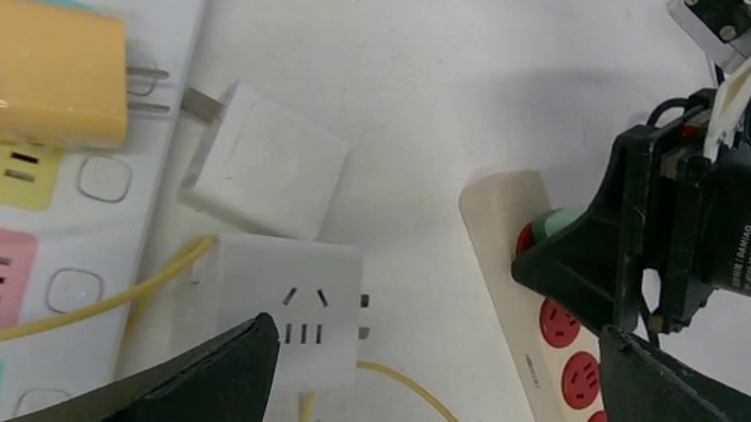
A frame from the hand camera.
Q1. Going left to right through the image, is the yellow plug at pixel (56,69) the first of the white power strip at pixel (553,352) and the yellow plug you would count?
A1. yes

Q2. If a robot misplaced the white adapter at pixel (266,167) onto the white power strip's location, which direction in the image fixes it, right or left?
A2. left

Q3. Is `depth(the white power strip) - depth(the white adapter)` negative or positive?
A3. positive

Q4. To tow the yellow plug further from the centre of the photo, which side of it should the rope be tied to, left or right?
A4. left

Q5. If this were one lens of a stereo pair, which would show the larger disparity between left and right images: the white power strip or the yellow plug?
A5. the yellow plug

